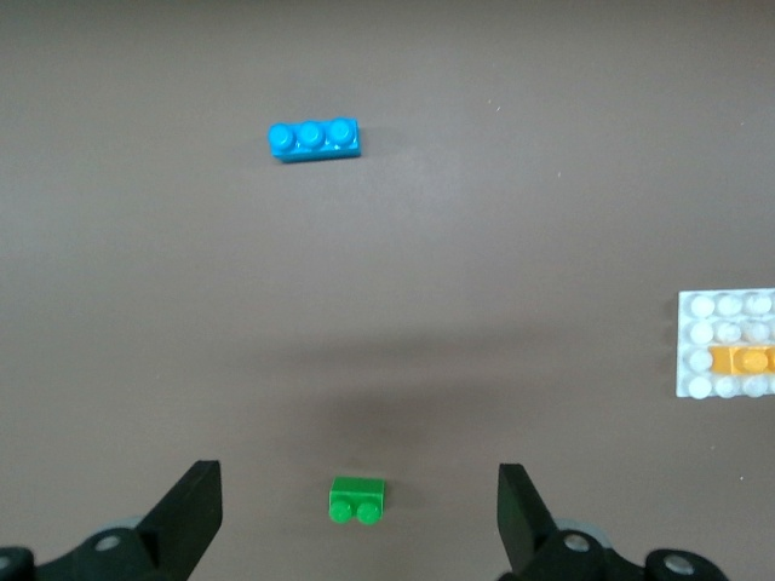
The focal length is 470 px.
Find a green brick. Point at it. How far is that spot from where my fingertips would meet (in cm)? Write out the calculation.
Where the fingertips would meet: pixel (361, 473), depth ~ 16.4 cm
Green brick: pixel (359, 501), depth ~ 54.0 cm
Forward = object depth - fingertip depth = 54.0 - 16.4 = 37.6 cm
Right of the fingertips ~ -2.7 cm
Down from the fingertips ~ 17.5 cm
Straight-line distance = sqrt(forward**2 + right**2 + down**2) = sqrt(37.6**2 + (-2.7)**2 + 17.5**2) = 41.6 cm
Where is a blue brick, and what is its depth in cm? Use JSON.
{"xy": [315, 138], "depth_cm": 49.0}
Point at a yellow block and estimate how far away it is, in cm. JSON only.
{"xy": [744, 360], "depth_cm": 51.7}
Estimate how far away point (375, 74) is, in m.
0.529
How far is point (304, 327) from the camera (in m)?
0.563
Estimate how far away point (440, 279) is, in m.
0.554
